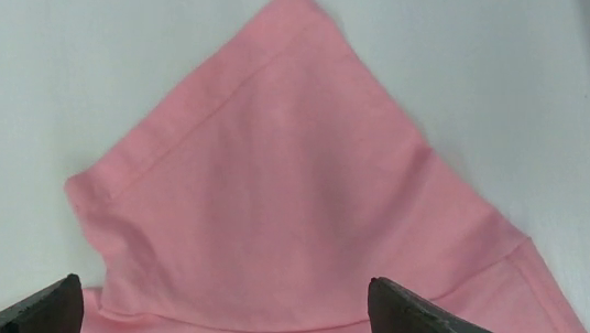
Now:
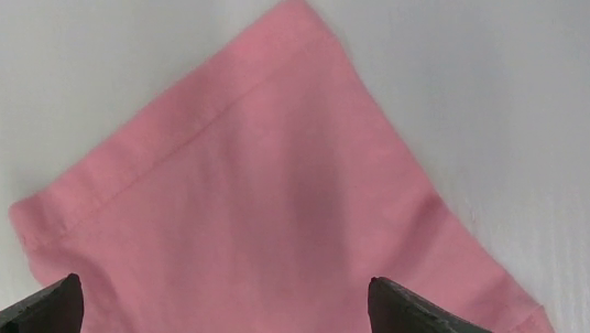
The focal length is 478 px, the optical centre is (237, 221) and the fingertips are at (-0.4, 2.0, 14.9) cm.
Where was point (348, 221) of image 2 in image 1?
[350, 173]
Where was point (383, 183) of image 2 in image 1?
[379, 138]
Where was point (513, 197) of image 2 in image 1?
[496, 141]
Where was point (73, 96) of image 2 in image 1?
[113, 87]
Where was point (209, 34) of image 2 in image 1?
[222, 24]
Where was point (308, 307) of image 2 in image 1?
[319, 251]
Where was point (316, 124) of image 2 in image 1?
[318, 93]
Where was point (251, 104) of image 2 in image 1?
[260, 80]
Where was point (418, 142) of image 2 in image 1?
[408, 100]
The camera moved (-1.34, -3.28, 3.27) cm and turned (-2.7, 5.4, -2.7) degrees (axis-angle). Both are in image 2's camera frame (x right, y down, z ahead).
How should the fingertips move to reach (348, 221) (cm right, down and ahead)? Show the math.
Same point in image 1: (350, 173)
Lens distortion: small
Without the rotation = (350, 173) rotated by (2.7, -5.4, 2.7) degrees = (306, 155)
Parallax in y = 155 − 221 = -66 px
Pixels from centre = 155 − 221 = -66 px
Depth = (focal length × move down − pixels from centre × move ahead) ÷ parallax = (478 × (-3.28) − (-66) × 3.27) ÷ (-66) = (-1567.84 − (-215.82)) ÷ (-66) = -1352.02 ÷ (-66) = 20.5 cm
Right of the camera = (x − centre x) × depth ÷ focal length = (348 − 237) × 20.5 ÷ 478 = 4.8 cm
Down from the camera = (y − centre y) × depth ÷ focal length = (221 − 221) × 20.5 ÷ 478 = 0.0 cm
Offset = (right, down, depth) − fingertips = (4.8, 0.0, 20.5) − (-0.4, 2.0, 14.9) = (5.2, -2.0, 5.6) cm
Between the fingers? no
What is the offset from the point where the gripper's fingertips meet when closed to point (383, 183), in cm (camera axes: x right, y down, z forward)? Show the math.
Same point in image 1: (379, 138)
Lens distortion: small
Without the rotation = (379, 138) rotated by (2.7, -5.4, 2.7) degrees = (336, 122)
Parallax in y = 122 − 183 = -61 px
Pixels from centre = 122 − 221 = -99 px
Depth = (focal length × move down − pixels from centre × move ahead) ÷ parallax = (478 × (-3.28) − (-99) × 3.27) ÷ (-61) = (-1567.84 − (-323.73)) ÷ (-61) = -1244.11 ÷ (-61) = 20.4 cm
Right of the camera = (x − centre x) × depth ÷ focal length = (383 − 237) × 20.4 ÷ 478 = 6.2 cm
Down from the camera = (y − centre y) × depth ÷ focal length = (183 − 221) × 20.4 ÷ 478 = -1.6 cm
Offset = (right, down, depth) − fingertips = (6.2, -1.6, 20.4) − (-0.4, 2.0, 14.9) = (6.6, -3.6, 5.5) cm
Between the fingers? no
